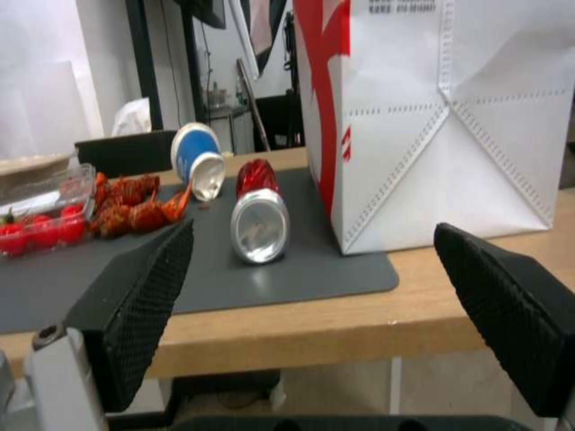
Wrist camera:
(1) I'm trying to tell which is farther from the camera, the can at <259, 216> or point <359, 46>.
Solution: The can at <259, 216>
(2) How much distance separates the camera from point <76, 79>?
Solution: 77.1 cm
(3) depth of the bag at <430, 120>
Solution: 24.0 cm
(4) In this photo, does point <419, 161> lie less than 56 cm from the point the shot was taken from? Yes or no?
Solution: Yes
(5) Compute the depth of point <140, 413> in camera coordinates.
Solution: 110.2 cm
